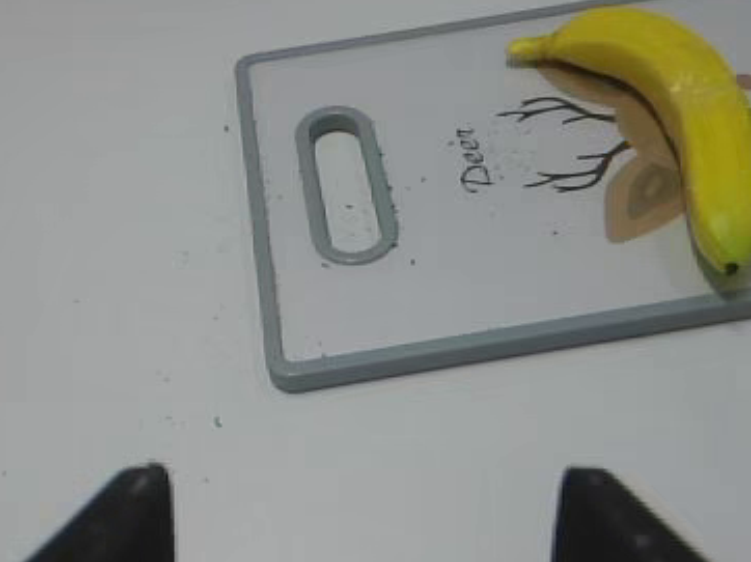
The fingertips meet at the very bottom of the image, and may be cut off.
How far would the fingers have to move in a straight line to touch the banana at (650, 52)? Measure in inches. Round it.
17 in away.

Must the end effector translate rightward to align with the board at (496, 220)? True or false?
true

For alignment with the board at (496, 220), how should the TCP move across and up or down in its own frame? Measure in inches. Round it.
You'd move 3 in right and 3 in down.

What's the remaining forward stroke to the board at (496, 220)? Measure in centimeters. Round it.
Around 35 cm forward.

